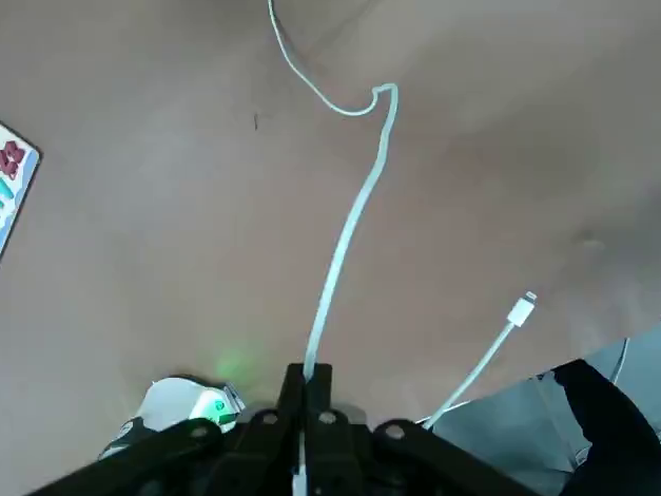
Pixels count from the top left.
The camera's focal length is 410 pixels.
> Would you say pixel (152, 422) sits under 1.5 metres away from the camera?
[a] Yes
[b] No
a
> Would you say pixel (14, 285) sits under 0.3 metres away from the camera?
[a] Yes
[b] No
b
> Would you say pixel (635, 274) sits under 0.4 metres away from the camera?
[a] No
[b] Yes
a
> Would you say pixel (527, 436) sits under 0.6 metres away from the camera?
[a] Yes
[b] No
b
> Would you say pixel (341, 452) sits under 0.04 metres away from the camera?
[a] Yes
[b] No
b
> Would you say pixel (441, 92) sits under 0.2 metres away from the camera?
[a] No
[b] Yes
a
